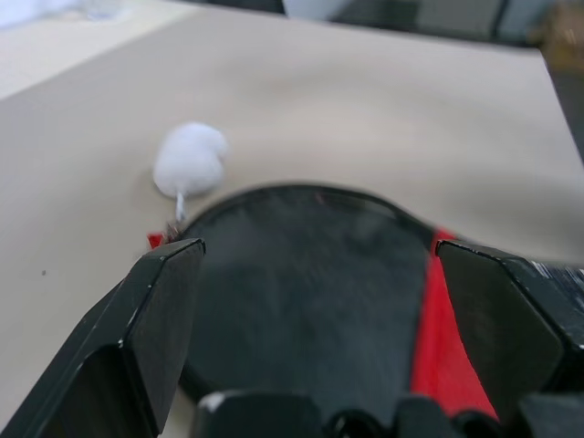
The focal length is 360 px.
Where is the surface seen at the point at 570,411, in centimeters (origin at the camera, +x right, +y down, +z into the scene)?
(3.9, 2.7, 5.0)

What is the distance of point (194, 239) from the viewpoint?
10.3cm

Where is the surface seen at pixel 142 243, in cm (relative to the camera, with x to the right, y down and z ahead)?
(-10.4, 1.6, 24.9)

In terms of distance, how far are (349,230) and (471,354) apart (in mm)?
174

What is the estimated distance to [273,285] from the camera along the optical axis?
218 millimetres

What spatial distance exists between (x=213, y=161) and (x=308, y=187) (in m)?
0.079

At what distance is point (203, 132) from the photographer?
0.295 m

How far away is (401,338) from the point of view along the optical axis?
195mm

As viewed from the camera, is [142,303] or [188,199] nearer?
[142,303]

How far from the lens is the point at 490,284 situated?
0.255 ft

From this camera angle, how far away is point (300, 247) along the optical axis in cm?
24.1

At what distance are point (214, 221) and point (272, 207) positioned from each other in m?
0.043

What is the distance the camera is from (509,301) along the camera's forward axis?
0.071 m

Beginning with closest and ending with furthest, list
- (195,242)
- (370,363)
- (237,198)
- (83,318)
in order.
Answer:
(83,318) → (195,242) → (370,363) → (237,198)

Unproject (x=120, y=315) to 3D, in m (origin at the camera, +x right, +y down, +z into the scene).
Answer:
(-0.030, 0.017, 0.062)

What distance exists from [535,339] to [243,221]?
20.6 cm

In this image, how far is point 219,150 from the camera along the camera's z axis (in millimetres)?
301

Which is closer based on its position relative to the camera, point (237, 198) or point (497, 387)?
point (497, 387)

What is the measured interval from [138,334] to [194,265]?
36 mm

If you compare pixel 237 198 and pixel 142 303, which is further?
pixel 237 198

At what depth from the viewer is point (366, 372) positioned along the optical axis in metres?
0.181

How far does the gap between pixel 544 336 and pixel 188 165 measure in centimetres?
25.5

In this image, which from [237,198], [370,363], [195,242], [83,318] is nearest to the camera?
[83,318]
